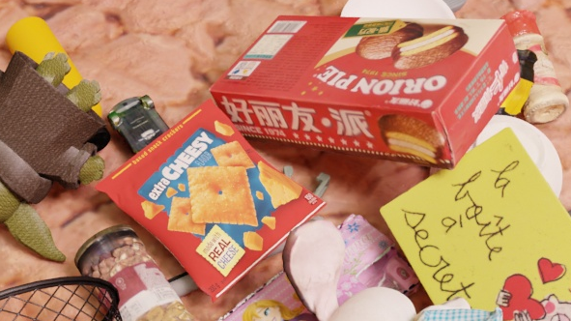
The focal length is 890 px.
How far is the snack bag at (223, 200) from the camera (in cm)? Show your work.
Endpoints: (153, 139), (272, 254)
Actual size: about 13.7 cm
Size in pixels = sqrt((272 - 153)^2 + (254 - 139)^2) = 165 px
Depth = focal length * actual size / size in pixels = 890 * 13.7 / 165 = 73.9 cm
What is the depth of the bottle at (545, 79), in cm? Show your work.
Endpoints: (525, 9), (546, 122)
Actual size: about 10.8 cm
Size in pixels = sqrt((546 - 525)^2 + (122 - 9)^2) = 115 px
Depth = focal length * actual size / size in pixels = 890 * 10.8 / 115 = 83.6 cm
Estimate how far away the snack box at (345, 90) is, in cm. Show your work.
Endpoints: (212, 85), (509, 92)
Actual size: about 24.7 cm
Size in pixels = sqrt((509 - 212)^2 + (92 - 85)^2) = 297 px
Depth = focal length * actual size / size in pixels = 890 * 24.7 / 297 = 74.0 cm
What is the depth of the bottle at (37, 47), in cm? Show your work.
Endpoints: (5, 37), (103, 109)
Actual size: about 11.0 cm
Size in pixels = sqrt((103 - 5)^2 + (109 - 37)^2) = 122 px
Depth = focal length * actual size / size in pixels = 890 * 11.0 / 122 = 80.2 cm
